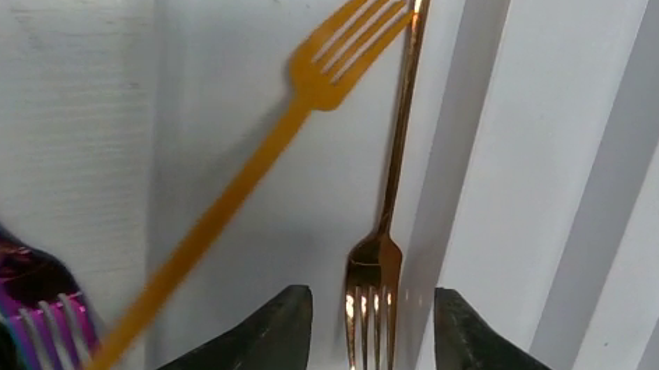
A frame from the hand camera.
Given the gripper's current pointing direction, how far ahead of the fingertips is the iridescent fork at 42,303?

2.2cm

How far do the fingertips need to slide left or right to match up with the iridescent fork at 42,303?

left by 11.9cm

